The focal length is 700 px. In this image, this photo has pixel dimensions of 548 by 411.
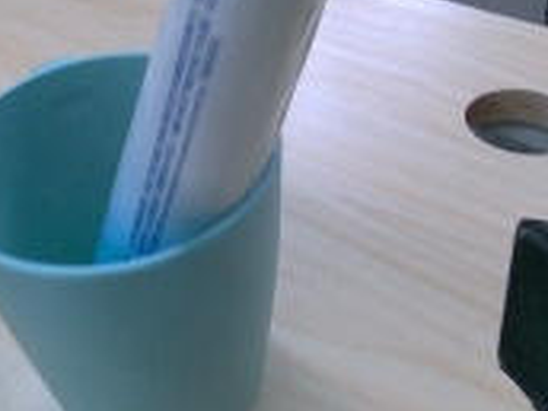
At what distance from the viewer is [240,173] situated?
0.458 feet

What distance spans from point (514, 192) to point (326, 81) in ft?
0.372

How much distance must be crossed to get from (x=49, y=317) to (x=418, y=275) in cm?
15.6

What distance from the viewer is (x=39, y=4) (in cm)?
44.4

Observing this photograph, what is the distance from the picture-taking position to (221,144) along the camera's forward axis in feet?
0.420

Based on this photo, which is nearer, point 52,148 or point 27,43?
point 52,148

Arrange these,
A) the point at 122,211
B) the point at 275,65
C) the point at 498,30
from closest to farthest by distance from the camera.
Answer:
the point at 275,65 < the point at 122,211 < the point at 498,30

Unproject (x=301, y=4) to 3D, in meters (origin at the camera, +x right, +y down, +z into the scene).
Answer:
(0.004, -0.031, 0.110)

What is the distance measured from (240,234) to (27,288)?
4.8cm

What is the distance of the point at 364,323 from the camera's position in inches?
9.95

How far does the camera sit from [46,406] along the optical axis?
0.745ft

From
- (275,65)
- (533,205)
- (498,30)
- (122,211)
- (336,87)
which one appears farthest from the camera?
(498,30)

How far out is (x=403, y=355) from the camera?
24.2 centimetres

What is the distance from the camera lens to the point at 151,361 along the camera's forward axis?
6.47 inches

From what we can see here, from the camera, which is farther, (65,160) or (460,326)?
(460,326)

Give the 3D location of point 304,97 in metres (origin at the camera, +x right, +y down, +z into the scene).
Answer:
(0.014, -0.055, 0.355)

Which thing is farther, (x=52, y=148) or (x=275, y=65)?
(x=52, y=148)

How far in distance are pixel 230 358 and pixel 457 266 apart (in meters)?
0.119

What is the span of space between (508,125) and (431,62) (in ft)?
0.172

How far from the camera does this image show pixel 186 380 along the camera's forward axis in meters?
0.176

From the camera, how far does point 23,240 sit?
8.07 inches

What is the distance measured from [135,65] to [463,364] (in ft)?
0.474

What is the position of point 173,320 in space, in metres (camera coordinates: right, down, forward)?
(-0.023, 0.026, 0.155)
